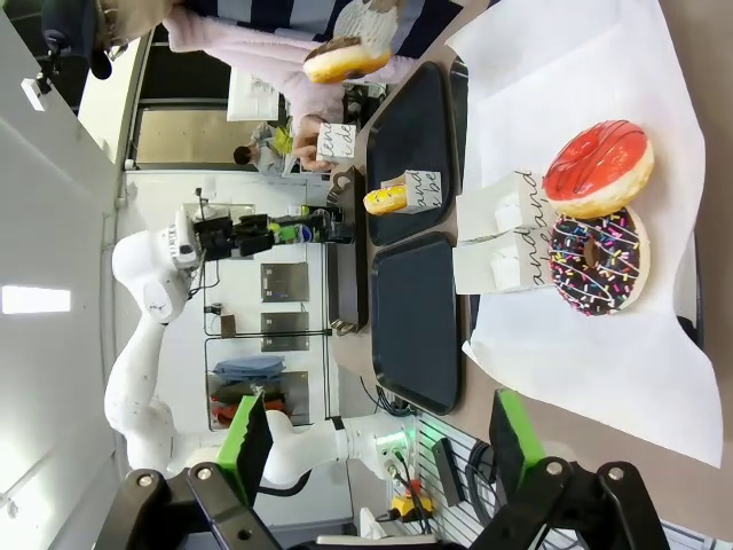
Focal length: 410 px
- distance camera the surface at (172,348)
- 326.2 centimeters.
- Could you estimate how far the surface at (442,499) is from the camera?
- 86.4 centimeters.
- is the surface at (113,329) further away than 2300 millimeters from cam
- Yes.
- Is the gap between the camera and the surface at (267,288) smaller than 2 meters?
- No.
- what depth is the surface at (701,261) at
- 22.3 centimeters.
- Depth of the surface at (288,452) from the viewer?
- 92.1 centimeters.
